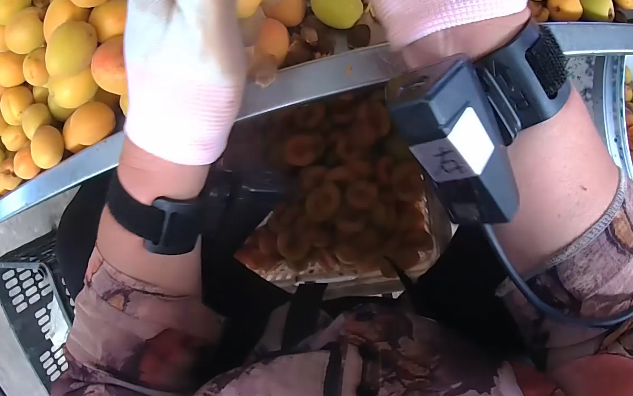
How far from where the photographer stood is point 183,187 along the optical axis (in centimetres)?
16.7

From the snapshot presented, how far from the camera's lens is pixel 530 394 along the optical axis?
14.6cm

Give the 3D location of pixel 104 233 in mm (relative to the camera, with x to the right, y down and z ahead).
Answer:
(-126, 20, 173)

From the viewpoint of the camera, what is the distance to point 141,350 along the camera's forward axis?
7.39 inches

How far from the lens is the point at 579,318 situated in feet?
0.464

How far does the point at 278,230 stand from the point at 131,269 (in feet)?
1.004

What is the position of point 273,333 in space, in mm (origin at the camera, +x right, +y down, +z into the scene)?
(-40, 129, 302)

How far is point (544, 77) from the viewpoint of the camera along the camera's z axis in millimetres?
103

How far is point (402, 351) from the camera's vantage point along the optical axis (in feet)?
0.689

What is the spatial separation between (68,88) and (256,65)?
16.4 centimetres

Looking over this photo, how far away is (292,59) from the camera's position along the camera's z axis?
236mm

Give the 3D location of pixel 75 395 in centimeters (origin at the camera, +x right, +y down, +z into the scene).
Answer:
(-16.8, 13.7, 16.2)

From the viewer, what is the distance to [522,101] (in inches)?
4.47

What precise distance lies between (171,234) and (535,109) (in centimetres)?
18.6

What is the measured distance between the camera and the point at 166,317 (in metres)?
0.196
